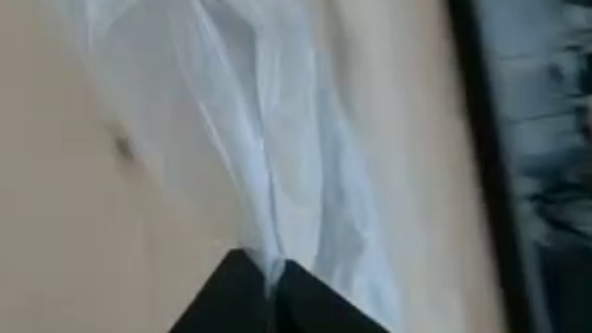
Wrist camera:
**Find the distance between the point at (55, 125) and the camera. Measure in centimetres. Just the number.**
14.4

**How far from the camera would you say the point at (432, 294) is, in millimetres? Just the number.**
332

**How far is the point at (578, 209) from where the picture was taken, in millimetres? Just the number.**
2574

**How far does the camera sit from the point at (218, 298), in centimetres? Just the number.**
8.6

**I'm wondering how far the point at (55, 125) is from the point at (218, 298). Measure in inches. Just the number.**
3.0

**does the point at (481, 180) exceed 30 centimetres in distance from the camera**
Yes

